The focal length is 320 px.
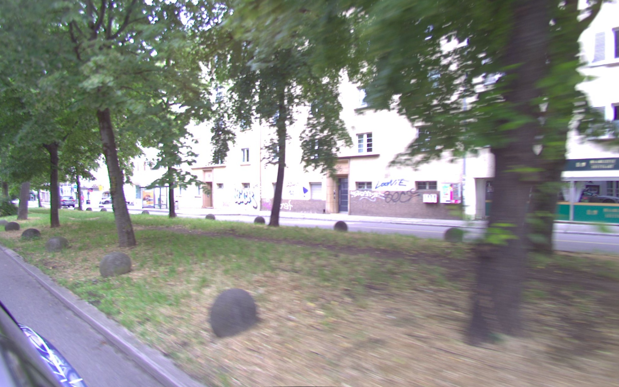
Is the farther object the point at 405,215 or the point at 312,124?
the point at 405,215

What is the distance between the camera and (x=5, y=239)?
10312mm

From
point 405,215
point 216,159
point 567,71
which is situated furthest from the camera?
point 405,215

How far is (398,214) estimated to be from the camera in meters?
19.0

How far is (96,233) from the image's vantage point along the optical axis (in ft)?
34.7

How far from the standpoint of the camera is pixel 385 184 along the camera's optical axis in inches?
769

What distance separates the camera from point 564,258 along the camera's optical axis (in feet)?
18.5

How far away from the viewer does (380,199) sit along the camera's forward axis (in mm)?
19748

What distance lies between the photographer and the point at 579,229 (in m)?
12.2

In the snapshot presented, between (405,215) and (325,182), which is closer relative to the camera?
(405,215)

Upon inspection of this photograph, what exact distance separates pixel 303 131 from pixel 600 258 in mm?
6836

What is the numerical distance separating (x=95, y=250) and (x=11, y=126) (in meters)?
9.83

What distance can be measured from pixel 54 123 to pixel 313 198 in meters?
16.7

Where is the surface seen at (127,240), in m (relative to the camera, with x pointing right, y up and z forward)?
(-4.21, -1.11, 7.65)

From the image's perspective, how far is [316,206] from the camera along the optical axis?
23.1 m

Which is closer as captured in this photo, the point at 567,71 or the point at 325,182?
the point at 567,71

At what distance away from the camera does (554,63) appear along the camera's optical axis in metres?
2.29

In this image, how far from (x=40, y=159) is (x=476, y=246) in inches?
592

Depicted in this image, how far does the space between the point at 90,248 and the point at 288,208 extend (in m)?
17.7

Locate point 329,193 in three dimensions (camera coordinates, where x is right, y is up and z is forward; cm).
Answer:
(176, -3, 2244)

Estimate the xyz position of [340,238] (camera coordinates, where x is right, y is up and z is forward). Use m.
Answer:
(0.86, -1.09, 7.74)

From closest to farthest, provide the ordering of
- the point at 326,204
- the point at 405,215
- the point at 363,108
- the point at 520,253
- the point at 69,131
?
the point at 363,108, the point at 520,253, the point at 69,131, the point at 405,215, the point at 326,204

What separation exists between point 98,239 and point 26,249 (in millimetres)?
1703
